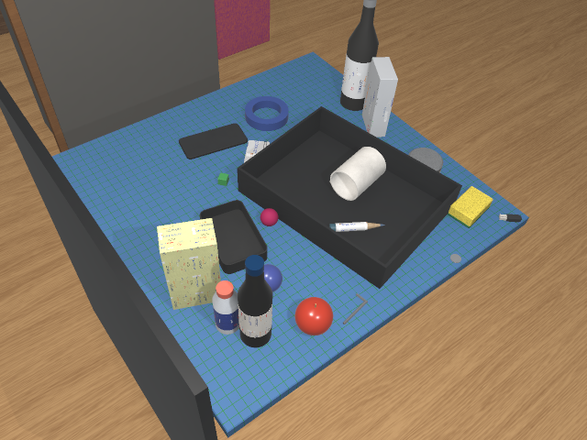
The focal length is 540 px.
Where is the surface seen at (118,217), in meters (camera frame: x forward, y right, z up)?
(1.197, -0.384, 0.005)

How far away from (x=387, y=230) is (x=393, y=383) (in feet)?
2.292

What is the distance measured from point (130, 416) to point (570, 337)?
1.435m

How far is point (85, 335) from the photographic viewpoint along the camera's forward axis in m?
1.751

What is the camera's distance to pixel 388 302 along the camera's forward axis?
1089 millimetres

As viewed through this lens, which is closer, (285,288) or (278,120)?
(285,288)

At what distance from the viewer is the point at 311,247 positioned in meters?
1.169

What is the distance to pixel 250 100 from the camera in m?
1.442

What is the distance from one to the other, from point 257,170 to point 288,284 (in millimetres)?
306

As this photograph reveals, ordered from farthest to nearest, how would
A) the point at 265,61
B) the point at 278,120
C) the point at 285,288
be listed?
1. the point at 265,61
2. the point at 278,120
3. the point at 285,288

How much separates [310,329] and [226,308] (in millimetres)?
160

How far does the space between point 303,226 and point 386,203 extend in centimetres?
22.0

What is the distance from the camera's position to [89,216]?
2.916 feet

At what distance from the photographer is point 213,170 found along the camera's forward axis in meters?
1.302

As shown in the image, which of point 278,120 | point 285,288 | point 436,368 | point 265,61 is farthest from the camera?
point 265,61

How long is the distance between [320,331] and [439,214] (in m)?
0.390

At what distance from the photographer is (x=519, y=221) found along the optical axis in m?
1.238

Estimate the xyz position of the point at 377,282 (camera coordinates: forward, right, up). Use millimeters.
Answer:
(1100, 170, -127)

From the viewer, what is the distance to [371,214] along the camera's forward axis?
123.2cm

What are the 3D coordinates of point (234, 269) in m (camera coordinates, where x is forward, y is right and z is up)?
(1.110, -0.121, -0.102)

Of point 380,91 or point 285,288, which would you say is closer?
point 285,288

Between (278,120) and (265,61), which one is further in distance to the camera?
(265,61)

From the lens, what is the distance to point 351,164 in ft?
3.963
